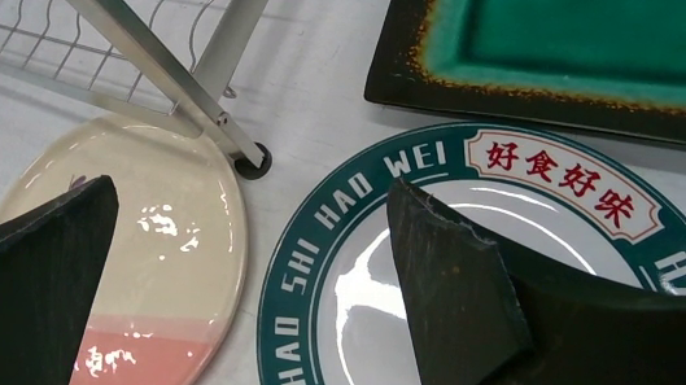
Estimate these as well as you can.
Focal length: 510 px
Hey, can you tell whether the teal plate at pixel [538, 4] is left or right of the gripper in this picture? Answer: right
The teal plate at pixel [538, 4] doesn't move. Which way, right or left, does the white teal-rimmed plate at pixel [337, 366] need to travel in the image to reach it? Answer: right
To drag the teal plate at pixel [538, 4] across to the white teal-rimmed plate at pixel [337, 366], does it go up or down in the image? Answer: down
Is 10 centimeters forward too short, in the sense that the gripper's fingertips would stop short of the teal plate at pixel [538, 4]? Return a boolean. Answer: true
